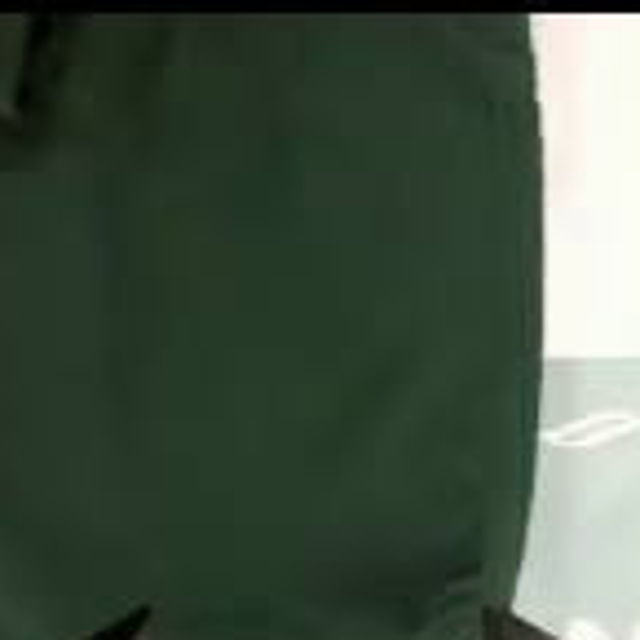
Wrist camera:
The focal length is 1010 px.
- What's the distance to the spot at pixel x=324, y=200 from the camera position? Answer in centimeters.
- 25.7 cm
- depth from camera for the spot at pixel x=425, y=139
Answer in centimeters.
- 24.7 cm
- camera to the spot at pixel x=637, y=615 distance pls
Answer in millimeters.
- 274 mm
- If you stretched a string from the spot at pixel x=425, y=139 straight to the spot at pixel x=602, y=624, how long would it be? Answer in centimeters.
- 14.4 cm
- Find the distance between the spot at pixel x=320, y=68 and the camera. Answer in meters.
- 0.248 m
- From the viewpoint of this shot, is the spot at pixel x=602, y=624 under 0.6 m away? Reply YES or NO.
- YES
